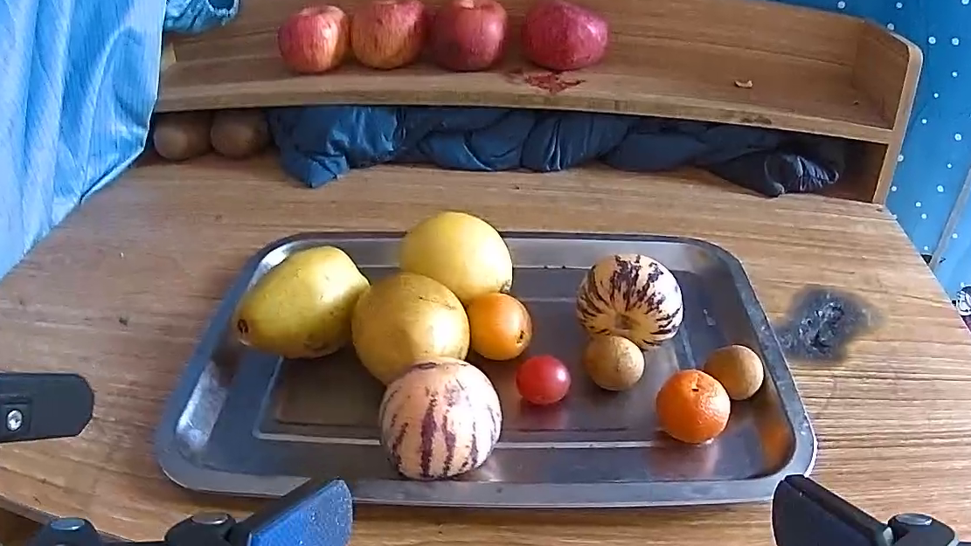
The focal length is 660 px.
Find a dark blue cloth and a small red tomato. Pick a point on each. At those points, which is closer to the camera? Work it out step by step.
Dark blue cloth: at (554, 140), depth ≈ 49.1 cm
Small red tomato: at (543, 378), depth ≈ 29.9 cm
Compare the depths: 29.9 < 49.1
Answer: small red tomato
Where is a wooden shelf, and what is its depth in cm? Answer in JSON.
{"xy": [729, 79], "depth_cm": 51.0}
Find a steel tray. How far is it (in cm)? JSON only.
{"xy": [221, 411], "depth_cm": 29.0}
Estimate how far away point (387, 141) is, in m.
0.490
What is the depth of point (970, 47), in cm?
45.5
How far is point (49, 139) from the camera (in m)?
0.388
